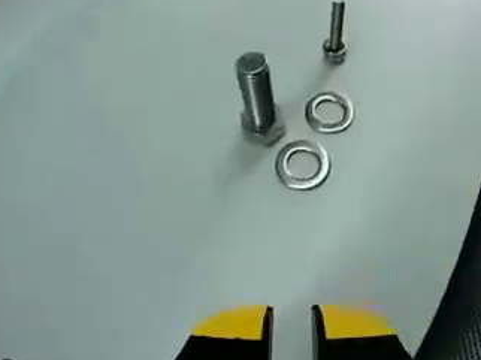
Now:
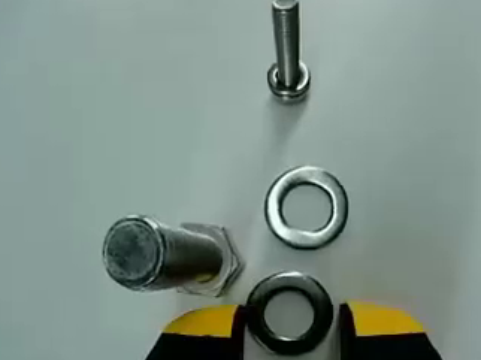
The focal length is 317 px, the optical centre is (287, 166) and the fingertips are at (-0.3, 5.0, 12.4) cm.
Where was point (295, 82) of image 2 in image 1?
[337, 48]
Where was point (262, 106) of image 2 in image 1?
[316, 61]
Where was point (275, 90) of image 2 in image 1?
[326, 51]
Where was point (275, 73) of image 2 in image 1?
[328, 44]
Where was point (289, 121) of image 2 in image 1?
[329, 72]
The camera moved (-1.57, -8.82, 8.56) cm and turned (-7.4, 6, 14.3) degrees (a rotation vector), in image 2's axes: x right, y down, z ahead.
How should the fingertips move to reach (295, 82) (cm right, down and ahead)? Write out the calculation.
Match in image 1: (337, 48)
Lens distortion: too large to triangulate
Estimated depth ≈ 14.1 cm
Right of the camera = (x - centre x) * depth / focal length = (295 - 287) * 14.1 / 317 = 0.4 cm
Down from the camera = (y - centre y) * depth / focal length = (82 - 166) * 14.1 / 317 = -3.7 cm
From the fingertips = (right, down, depth) - fingertips = (0.4, -3.7, 14.1) - (-0.3, 5.0, 12.4) = (0.7, -8.7, 1.7) cm
Between the fingers? no
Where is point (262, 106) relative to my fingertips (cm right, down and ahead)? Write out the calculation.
Match in image 1: (316, 61)
Lens distortion: too large to triangulate
Estimated depth ≈ 15.4 cm
Right of the camera = (x - centre x) * depth / focal length = (262 - 287) * 15.4 / 317 = -1.2 cm
Down from the camera = (y - centre y) * depth / focal length = (106 - 166) * 15.4 / 317 = -2.9 cm
From the fingertips = (right, down, depth) - fingertips = (-1.2, -2.9, 15.4) - (-0.3, 5.0, 12.4) = (-0.9, -7.9, 3.0) cm
Between the fingers? no
